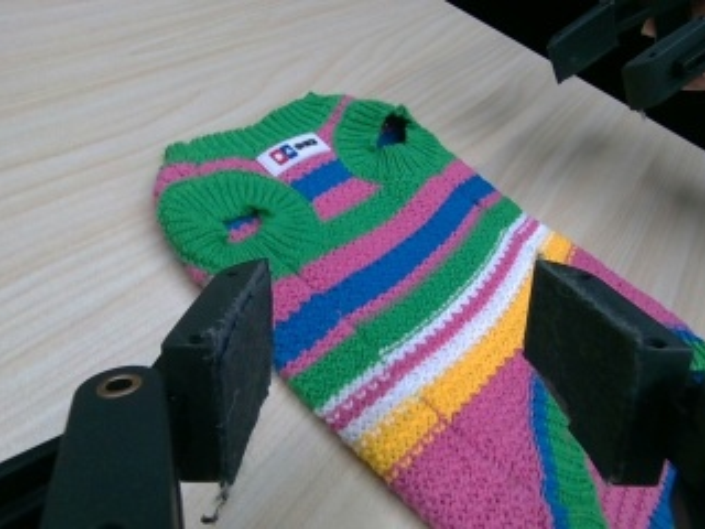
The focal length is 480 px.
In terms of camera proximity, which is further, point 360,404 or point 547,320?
point 360,404

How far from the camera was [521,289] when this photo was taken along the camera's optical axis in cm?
21.7

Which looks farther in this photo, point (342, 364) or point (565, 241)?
point (565, 241)

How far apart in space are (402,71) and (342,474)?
0.28 metres

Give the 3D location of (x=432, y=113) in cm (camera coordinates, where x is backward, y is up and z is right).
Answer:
(-31.3, 9.9, 5.3)

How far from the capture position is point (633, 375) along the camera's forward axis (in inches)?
2.74

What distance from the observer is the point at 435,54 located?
372mm

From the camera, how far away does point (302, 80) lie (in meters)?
0.30

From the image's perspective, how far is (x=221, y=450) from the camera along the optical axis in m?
0.07

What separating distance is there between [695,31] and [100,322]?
0.860ft

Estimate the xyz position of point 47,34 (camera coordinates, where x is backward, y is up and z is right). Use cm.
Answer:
(-26.4, 12.7, -16.8)

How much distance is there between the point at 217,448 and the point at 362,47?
0.33 m

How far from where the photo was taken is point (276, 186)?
219 millimetres

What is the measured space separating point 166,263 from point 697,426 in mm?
175

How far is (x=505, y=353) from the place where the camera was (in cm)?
19.2

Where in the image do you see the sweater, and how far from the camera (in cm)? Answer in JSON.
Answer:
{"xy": [410, 287], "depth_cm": 20.0}

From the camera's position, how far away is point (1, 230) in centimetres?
18.0

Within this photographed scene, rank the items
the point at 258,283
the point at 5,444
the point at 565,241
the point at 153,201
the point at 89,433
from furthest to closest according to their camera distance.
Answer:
the point at 565,241 → the point at 153,201 → the point at 5,444 → the point at 258,283 → the point at 89,433
